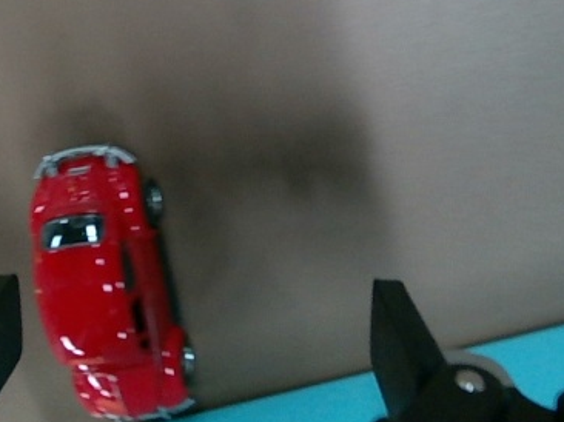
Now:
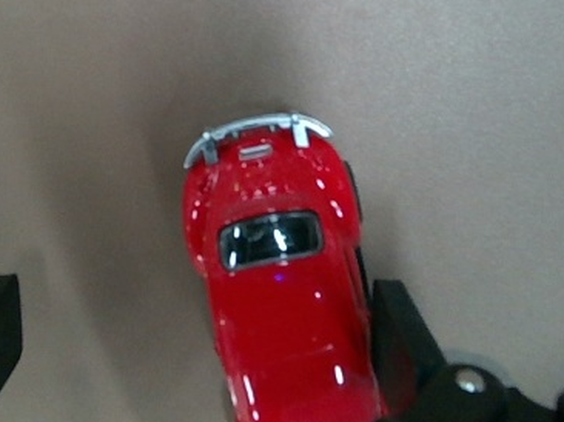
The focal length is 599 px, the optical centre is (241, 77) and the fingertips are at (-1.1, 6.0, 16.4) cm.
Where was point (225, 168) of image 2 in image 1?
[58, 181]
